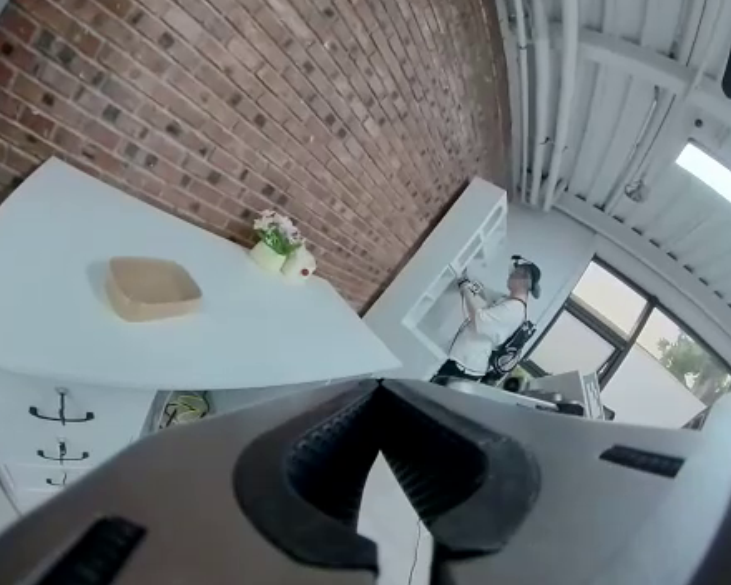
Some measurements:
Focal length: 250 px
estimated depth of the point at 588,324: 219 centimeters
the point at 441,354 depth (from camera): 153 centimeters
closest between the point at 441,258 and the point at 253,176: the point at 253,176
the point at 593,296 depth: 218 centimeters
